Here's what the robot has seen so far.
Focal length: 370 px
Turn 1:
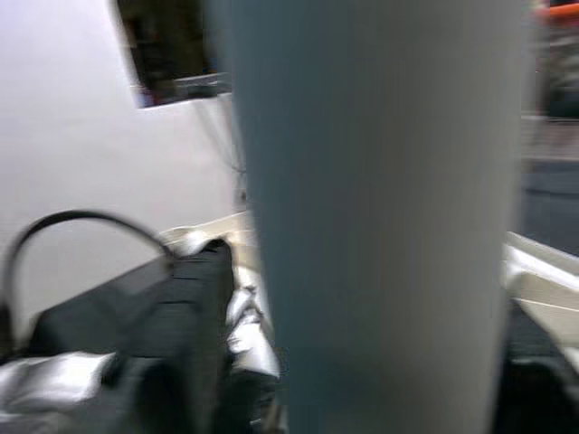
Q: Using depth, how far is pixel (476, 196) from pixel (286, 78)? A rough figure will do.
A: Estimated: 1 inch.
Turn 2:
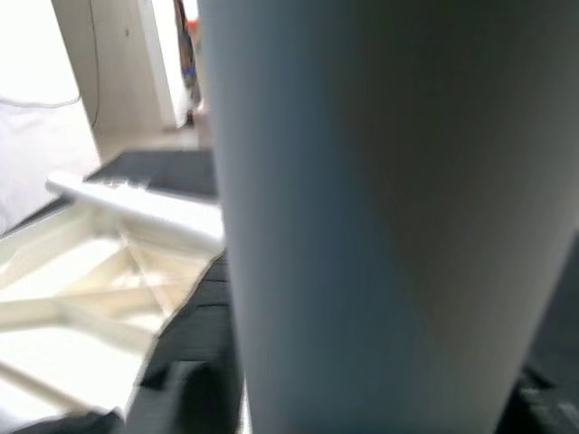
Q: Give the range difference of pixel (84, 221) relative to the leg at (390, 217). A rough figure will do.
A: By about 18 inches.
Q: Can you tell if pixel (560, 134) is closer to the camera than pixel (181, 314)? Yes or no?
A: yes
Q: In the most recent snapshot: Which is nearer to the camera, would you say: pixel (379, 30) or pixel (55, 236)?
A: Should be pixel (379, 30).
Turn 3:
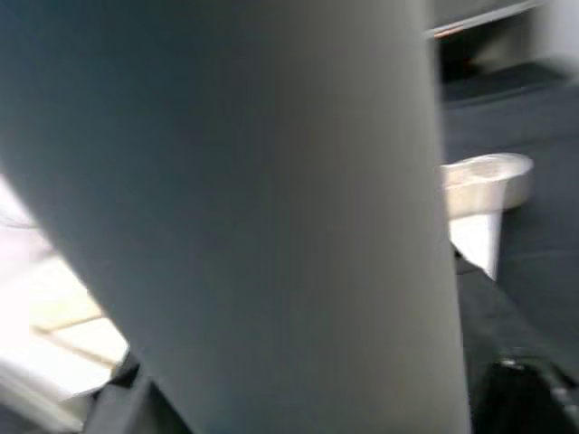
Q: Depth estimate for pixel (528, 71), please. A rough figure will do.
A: Approximately 31 inches.
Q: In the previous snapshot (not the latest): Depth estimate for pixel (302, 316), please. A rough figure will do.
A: Roughly 2 inches from the viewpoint.
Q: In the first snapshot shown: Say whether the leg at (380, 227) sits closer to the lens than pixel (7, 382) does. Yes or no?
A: yes
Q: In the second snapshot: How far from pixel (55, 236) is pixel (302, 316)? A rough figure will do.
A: Roughly 20 inches in a straight line.
